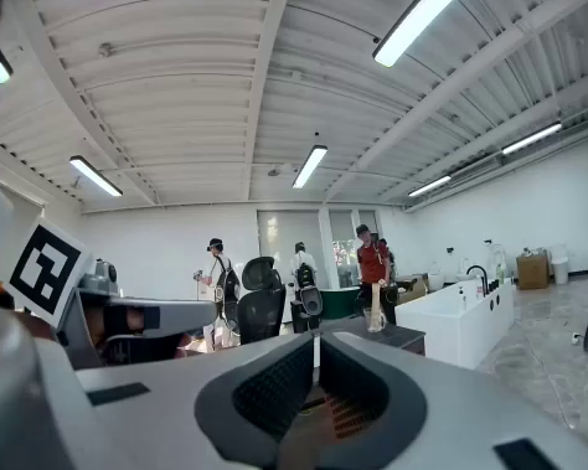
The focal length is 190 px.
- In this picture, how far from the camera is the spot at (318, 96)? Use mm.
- 1809 millimeters
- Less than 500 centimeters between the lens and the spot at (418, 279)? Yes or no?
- yes
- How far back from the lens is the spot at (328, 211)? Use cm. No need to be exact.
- 471 centimeters
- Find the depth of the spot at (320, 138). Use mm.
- 2541 millimeters
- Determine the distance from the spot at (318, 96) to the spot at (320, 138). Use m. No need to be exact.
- 0.76 meters
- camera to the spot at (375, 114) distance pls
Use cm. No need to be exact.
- 207 centimeters
